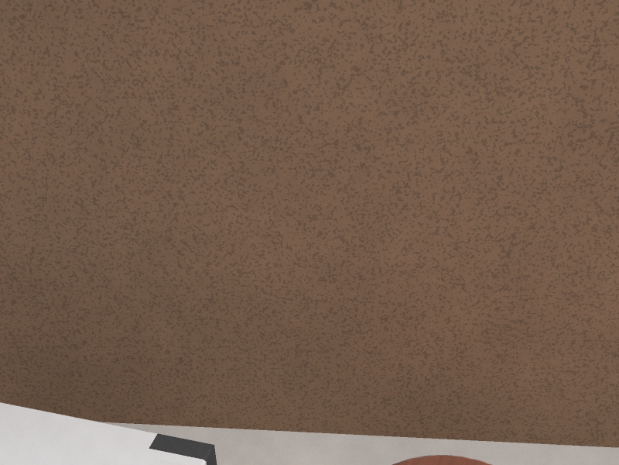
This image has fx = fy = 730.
distance to point (361, 459) minus distance to point (138, 185): 4.8 centimetres
point (543, 307) observed depth: 30.3 centimetres
d(point (616, 222), point (420, 98)): 9.1 centimetres
viewer distance to point (616, 222): 28.0 centimetres
closer one (point (420, 98), point (83, 294)): Point (420, 98)
